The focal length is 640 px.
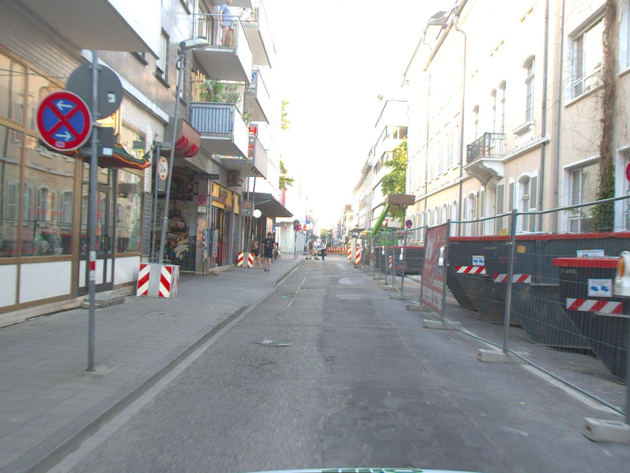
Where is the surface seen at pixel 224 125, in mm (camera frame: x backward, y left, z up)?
(-20896, 2952, 3439)

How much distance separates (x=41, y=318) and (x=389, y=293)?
525 inches

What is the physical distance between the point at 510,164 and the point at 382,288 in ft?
22.2

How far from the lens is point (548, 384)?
7.07 m

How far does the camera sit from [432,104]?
4414cm

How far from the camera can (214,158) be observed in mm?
24839

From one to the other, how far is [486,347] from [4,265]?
7.24m

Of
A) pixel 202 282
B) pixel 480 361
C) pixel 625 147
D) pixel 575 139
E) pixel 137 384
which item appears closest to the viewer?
pixel 137 384

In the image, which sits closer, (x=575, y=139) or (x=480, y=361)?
(x=480, y=361)

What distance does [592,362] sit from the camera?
9250 mm

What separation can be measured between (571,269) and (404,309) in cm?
917

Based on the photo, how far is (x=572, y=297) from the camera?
6.82 m

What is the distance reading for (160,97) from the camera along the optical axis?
17.2m

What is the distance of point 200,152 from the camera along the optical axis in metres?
20.0

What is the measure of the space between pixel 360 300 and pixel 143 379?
11.6 m

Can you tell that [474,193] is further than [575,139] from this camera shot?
Yes

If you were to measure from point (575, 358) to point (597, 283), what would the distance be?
3879mm

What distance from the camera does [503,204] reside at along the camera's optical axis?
82.2ft

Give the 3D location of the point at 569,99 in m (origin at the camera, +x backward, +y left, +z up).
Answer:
(-19.27, -7.83, 4.01)

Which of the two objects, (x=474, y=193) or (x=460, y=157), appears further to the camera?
(x=460, y=157)

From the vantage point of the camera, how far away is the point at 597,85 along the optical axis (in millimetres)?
15308

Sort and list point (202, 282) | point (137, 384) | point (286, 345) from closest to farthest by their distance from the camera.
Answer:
1. point (137, 384)
2. point (286, 345)
3. point (202, 282)

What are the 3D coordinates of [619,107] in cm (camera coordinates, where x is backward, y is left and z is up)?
(-1557, -760, 307)
